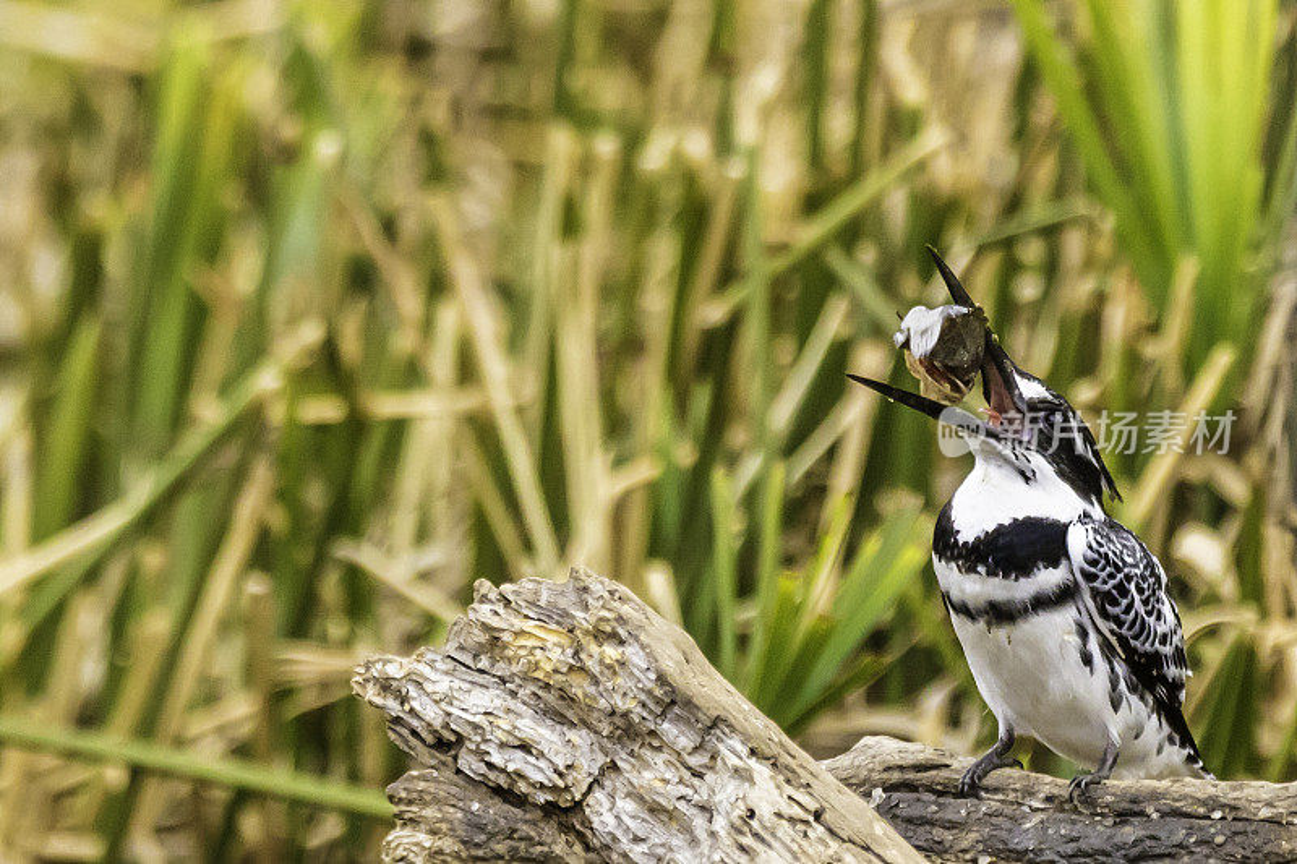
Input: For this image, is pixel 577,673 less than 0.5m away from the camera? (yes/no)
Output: No
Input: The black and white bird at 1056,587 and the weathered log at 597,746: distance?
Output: 0.186m
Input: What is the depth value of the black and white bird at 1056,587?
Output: 0.802m
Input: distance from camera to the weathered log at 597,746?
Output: 0.765m
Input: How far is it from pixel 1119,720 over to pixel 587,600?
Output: 0.209m
